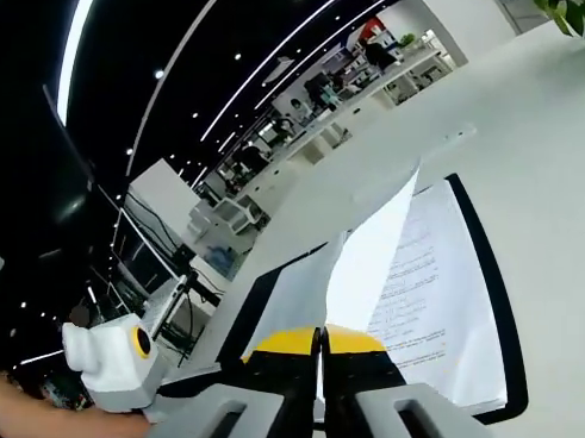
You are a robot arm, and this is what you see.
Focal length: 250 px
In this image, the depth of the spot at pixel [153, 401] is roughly 13.4 centimetres.
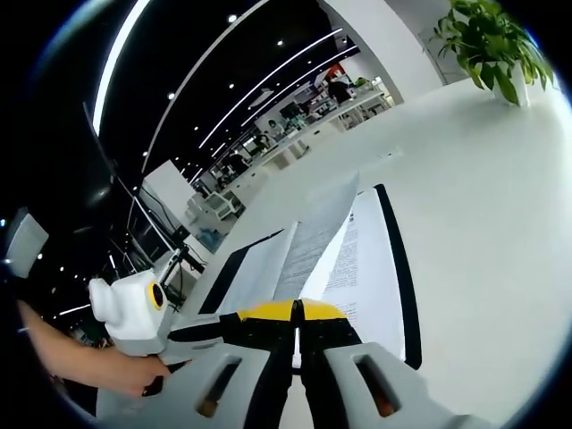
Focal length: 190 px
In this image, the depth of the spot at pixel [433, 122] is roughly 37.4 centimetres.
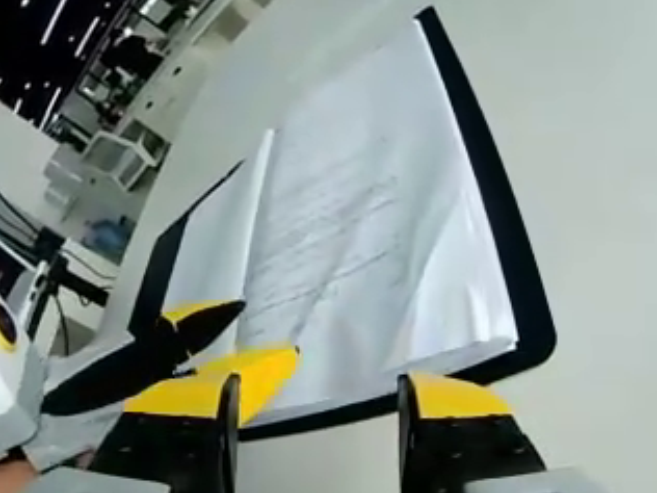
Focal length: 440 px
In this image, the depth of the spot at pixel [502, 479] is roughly 6.9 centimetres.
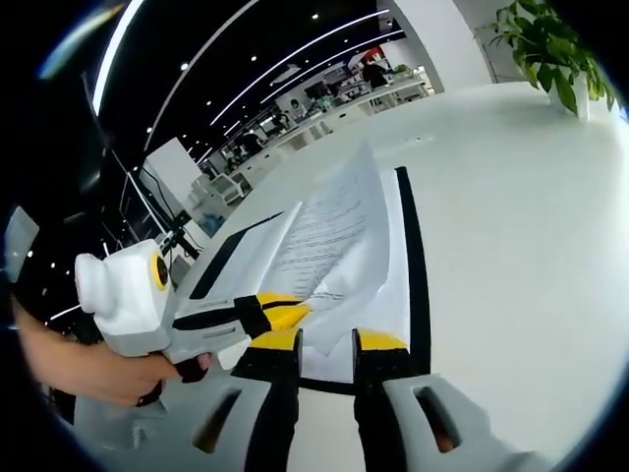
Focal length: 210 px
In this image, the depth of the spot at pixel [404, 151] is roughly 36.2 centimetres.
